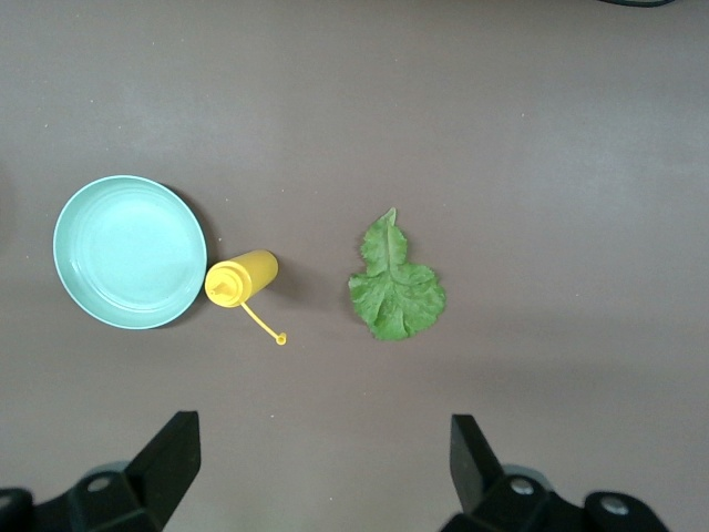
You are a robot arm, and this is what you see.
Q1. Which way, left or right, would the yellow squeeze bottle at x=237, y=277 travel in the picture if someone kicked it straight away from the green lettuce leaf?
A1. Left

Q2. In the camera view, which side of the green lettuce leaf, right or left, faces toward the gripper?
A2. Left

